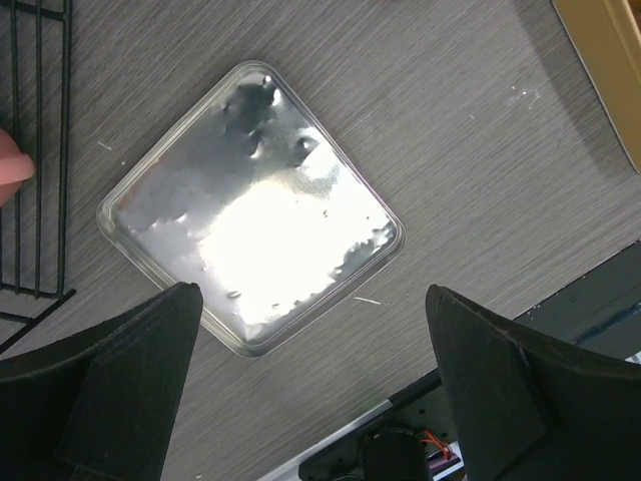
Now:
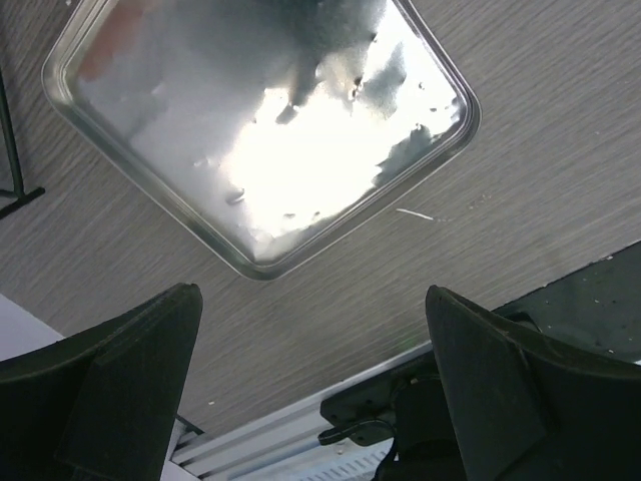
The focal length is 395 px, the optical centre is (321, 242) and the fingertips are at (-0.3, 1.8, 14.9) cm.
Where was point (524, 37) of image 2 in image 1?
[428, 186]
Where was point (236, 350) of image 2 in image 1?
[226, 421]
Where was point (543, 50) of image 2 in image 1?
[440, 194]
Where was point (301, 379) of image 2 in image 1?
[282, 444]
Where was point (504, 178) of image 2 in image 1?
[426, 274]
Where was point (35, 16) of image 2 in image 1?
[96, 171]
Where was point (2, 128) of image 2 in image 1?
[58, 244]
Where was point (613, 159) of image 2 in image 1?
[495, 259]
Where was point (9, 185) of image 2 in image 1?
[52, 289]
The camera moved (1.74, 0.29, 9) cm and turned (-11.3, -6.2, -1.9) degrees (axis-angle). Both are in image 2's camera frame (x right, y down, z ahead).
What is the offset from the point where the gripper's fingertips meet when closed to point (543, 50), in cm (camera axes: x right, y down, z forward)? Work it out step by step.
Match in image 1: (440, 194)
Lens distortion: small
With the camera's turn undone = (440, 194) rotated by (11.3, 6.2, 1.9) degrees = (498, 113)
Parallax in y = 113 - 50 = 63 px
Pixels from centre = 113 - 242 = -129 px
Depth = (focal length · move down - pixels from centre · move ahead) / parallax = (395 · 0.29 - (-129) · 9) / 63 = (114.55 - (-1161)) / 63 = 1275.55 / 63 = 20.2 cm
Right of the camera ≈ 11.5 cm
Down from the camera ≈ -10.0 cm
From the fingertips = (right, down, depth) - fingertips = (11.5, -10.0, 20.2) - (-0.3, 1.8, 14.9) = (11.8, -11.8, 5.3) cm
Between the fingers? no
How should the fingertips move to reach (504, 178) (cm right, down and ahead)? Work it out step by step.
Match in image 1: (426, 274)
Lens distortion: small
With the camera's turn undone = (426, 274) rotated by (11.3, 6.2, 1.9) degrees = (474, 200)
Parallax in x = 474 - 504 = -30 px
Pixels from centre = 474 - 321 = 153 px
Depth = (focal length · move right - pixels from centre · move ahead) / parallax = (395 · 1.74 - 153 · 9) / (-30) = (687.3 - 1377) / (-30) = -689.7 / (-30) = 23.0 cm
Right of the camera = (x - centre x) · depth / focal length = (504 - 321) · 23.0 / 395 = 10.7 cm
Down from the camera = (y - centre y) · depth / focal length = (178 - 242) · 23.0 / 395 = -3.7 cm
From the fingertips = (right, down, depth) - fingertips = (10.7, -3.7, 23.0) - (-0.3, 1.8, 14.9) = (11.0, -5.5, 8.1) cm
Between the fingers? no
